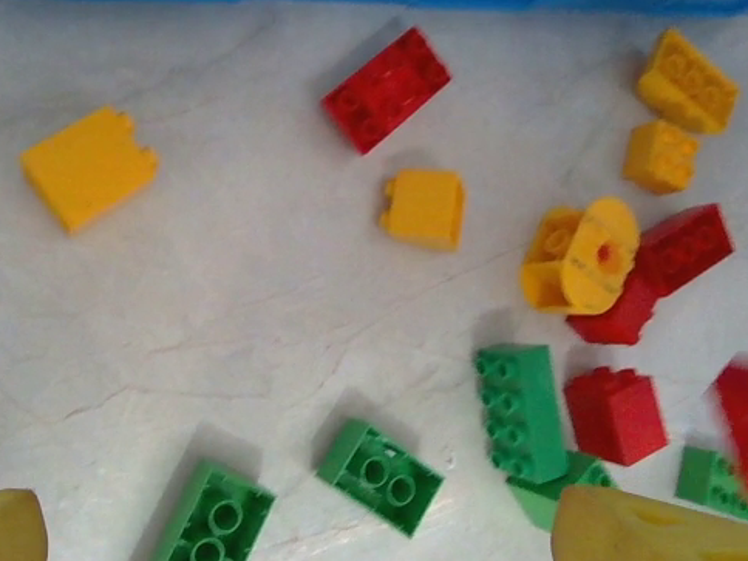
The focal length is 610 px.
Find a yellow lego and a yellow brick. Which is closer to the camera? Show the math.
Yellow lego: at (90, 166), depth ≈ 22.2 cm
Yellow brick: at (660, 166), depth ≈ 33.6 cm
Compare the depths: 22.2 < 33.6
Closer to the camera: yellow lego
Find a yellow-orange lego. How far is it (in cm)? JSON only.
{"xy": [680, 84], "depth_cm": 34.6}
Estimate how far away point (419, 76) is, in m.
0.287
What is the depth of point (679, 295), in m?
0.365
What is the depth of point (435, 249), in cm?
30.7
